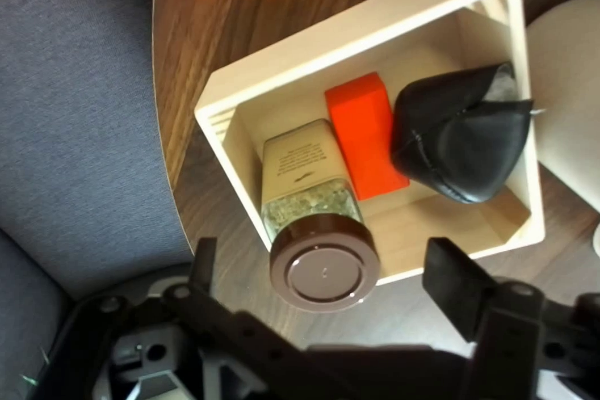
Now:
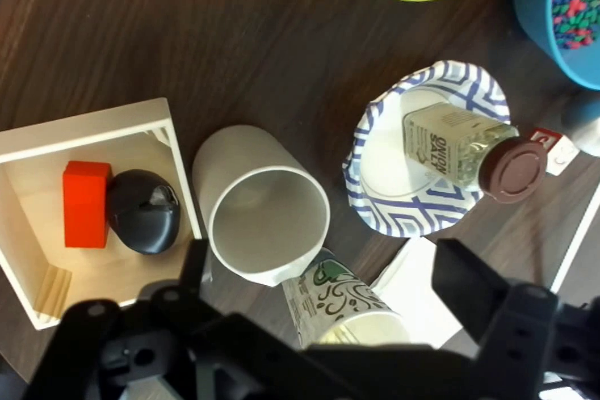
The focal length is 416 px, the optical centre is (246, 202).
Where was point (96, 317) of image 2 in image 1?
on the gripper
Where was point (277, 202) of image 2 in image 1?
out of view
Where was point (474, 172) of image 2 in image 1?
out of view
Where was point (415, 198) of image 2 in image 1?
out of view
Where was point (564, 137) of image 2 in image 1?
out of view
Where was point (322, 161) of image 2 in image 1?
out of view
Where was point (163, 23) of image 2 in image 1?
out of view
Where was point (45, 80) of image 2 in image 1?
out of view
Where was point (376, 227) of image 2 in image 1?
out of view
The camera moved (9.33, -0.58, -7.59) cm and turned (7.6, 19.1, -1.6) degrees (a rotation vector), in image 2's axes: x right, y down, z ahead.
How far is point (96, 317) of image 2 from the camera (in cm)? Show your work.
In image 1: it moves with the camera, so can't triangulate
Depth by eye ~ 10.4 cm
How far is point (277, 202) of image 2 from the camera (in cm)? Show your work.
In image 1: out of view, so can't triangulate
Depth by eye ~ 33.0 cm
